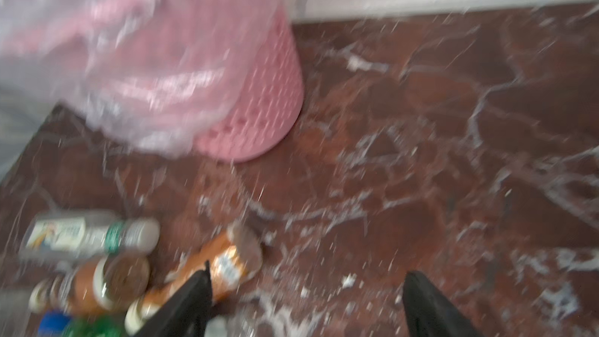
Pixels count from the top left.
**how far till the fingertips are even with the plastic bottles at (89, 284)
Give it in cm.**
12.3 centimetres

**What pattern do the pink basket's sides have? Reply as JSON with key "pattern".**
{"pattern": "small holes in a grid"}

**To center the plastic bottles at (89, 284) on the gripper's axis, what sideways and vertical motion is required (cm)?**
23.7 centimetres to the left, then 17.6 centimetres down

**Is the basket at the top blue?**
No, the basket is pink.

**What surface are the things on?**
They are on a dark reddish-brown, marble-like surface with pale veins.

